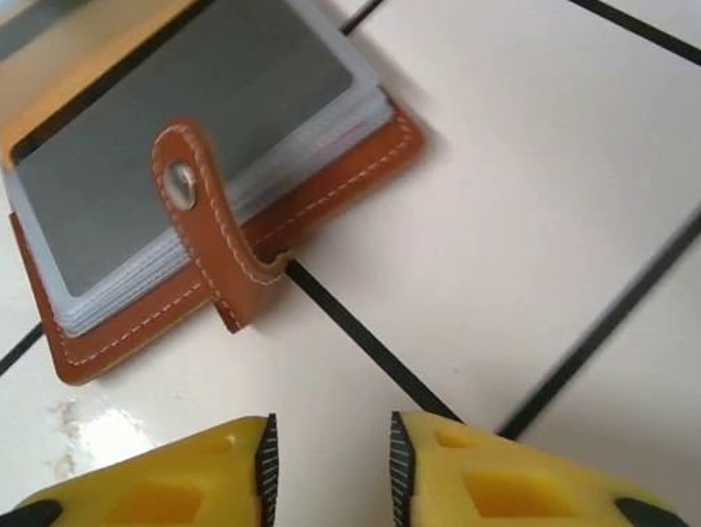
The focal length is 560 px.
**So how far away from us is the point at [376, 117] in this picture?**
About 12.9 cm

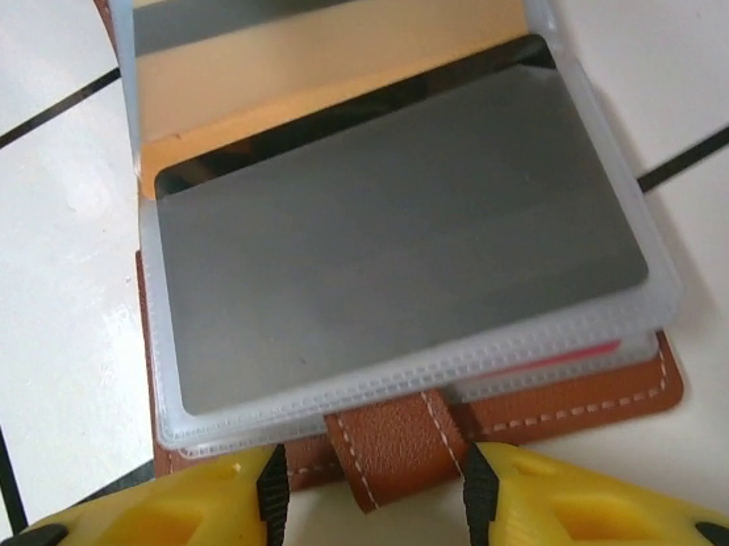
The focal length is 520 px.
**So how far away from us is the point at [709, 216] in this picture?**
About 10.6 cm

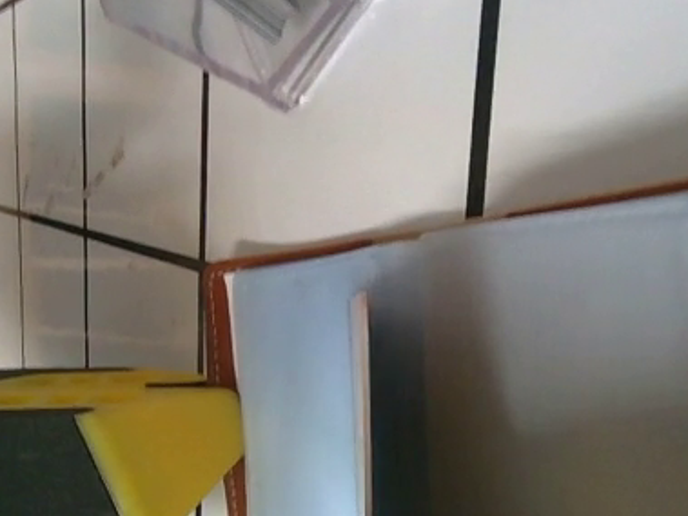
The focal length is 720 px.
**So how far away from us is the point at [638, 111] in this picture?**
About 9.7 cm

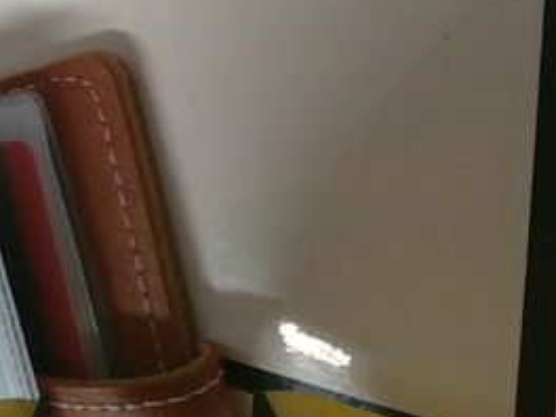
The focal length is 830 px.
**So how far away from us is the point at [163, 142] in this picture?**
About 10.8 cm

